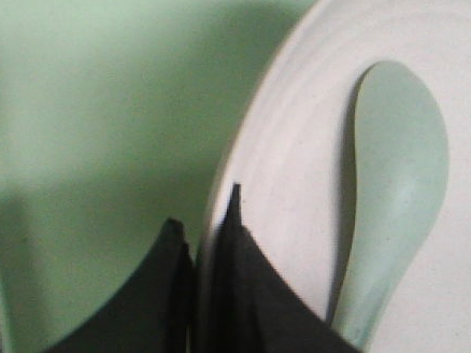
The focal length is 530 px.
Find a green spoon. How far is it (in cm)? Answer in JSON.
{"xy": [401, 144], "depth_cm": 18.1}
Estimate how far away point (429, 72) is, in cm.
19.0
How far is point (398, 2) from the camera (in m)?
0.170
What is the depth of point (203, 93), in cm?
23.4
